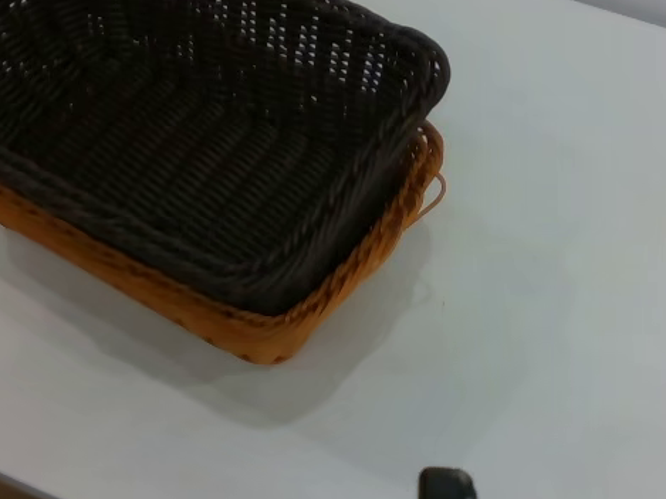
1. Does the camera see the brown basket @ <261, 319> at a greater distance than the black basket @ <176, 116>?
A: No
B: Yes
A
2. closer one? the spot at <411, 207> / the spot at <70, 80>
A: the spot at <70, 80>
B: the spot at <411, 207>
B
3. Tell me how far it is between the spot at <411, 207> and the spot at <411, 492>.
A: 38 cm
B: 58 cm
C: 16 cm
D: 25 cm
C
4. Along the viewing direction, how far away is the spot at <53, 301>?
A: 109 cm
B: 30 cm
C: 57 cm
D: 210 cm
C
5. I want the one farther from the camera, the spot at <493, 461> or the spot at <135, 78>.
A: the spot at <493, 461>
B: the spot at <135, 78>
B
